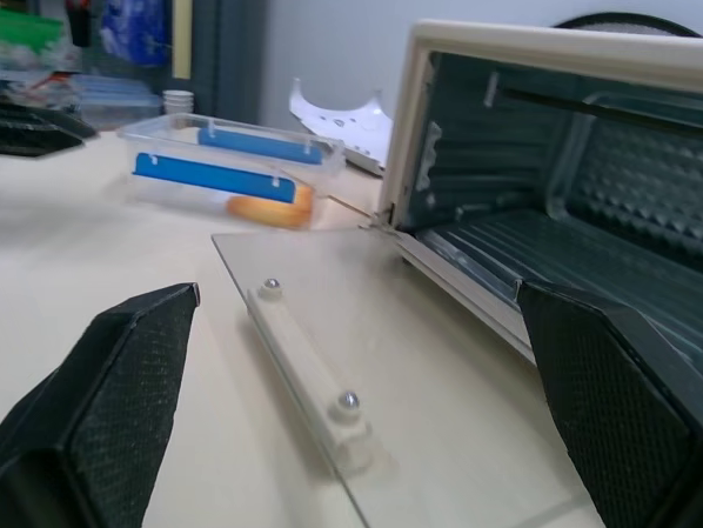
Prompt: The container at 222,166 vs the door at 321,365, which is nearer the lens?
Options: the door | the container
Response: the door

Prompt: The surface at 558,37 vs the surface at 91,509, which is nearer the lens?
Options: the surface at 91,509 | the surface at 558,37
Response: the surface at 91,509

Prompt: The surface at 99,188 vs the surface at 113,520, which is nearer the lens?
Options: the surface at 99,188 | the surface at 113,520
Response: the surface at 113,520

